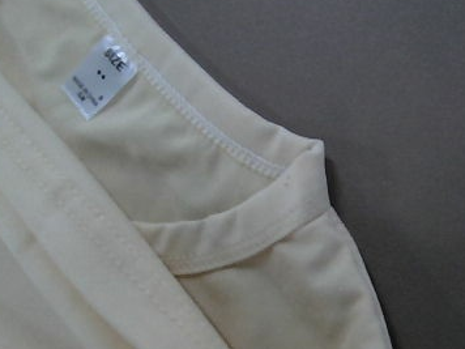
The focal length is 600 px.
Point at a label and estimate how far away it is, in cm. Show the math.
Location: (107, 68)
Edges: (74, 102), (123, 51)
Span in the image = sqrt((123 - 74)^2 + (102 - 51)^2) = 71 px
Actual span ≈ 2.6 cm
Distance from the camera = focal length * actual span / span in the image = 600 * 2.6 / 71 = 22.0 cm
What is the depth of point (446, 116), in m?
0.180
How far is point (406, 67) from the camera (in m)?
0.184
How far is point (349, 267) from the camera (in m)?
0.186
